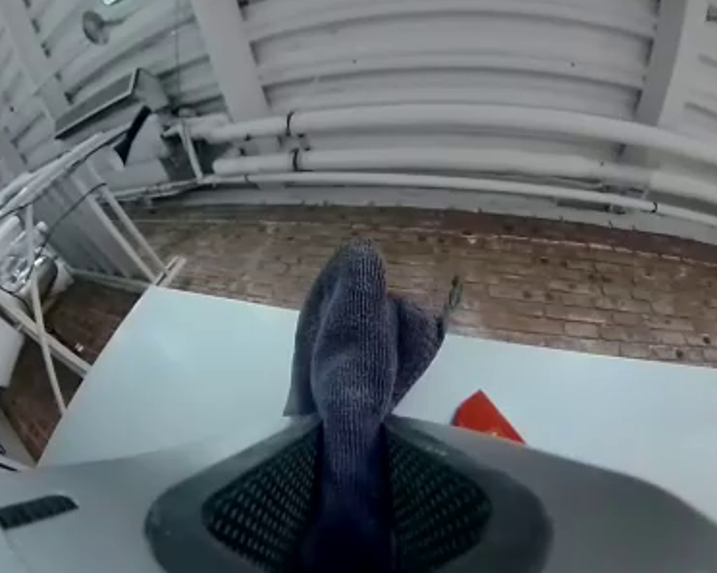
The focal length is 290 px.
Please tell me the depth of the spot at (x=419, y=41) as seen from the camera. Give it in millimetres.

Roughly 1014 millimetres from the viewpoint.

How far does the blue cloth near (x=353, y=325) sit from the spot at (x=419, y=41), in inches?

56.1 inches

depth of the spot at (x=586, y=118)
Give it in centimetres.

It's about 76.4 centimetres away.

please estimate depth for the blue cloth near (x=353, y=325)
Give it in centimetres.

Estimated at 10.3 centimetres.

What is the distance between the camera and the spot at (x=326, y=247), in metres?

Around 1.173 metres.

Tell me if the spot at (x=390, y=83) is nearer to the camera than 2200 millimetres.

yes

